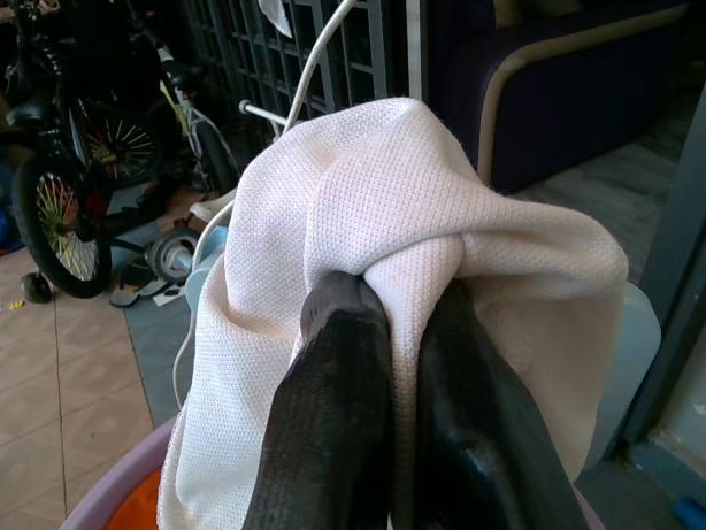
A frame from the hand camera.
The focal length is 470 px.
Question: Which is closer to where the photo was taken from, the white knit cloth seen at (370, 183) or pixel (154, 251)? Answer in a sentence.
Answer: Pretty sure it's the white knit cloth seen at (370, 183).

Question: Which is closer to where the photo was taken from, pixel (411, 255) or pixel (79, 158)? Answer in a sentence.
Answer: Pretty sure it's pixel (411, 255).

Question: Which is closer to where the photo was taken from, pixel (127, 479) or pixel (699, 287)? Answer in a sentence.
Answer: Pretty sure it's pixel (127, 479).

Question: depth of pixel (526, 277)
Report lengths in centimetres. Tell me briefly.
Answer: Roughly 8.3 centimeters from the viewpoint.

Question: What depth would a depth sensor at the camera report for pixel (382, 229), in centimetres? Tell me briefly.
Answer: Roughly 7.7 centimeters from the viewpoint.

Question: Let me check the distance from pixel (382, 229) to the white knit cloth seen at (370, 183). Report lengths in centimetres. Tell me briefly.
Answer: Roughly 1.1 centimeters in a straight line.

